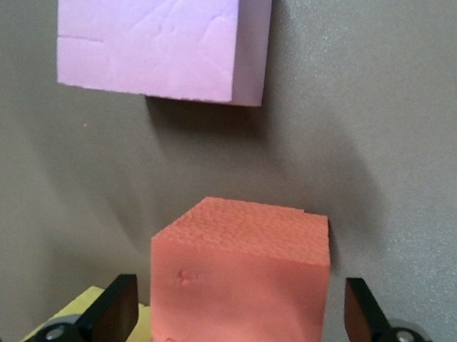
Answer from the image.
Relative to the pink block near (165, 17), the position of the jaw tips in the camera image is lower.
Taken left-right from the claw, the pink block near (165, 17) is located 19 mm left.
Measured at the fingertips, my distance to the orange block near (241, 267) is 58 mm.
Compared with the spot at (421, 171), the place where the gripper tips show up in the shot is lower.
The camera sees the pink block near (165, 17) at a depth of 106 mm.
